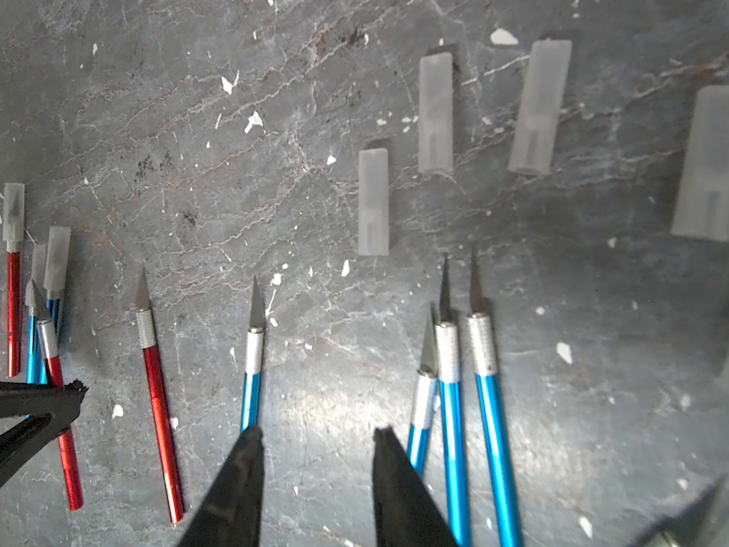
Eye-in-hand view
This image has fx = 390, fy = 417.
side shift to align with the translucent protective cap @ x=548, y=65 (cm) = right: 7.3
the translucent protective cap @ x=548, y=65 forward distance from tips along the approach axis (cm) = 7.3
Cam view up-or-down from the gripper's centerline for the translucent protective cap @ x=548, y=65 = up
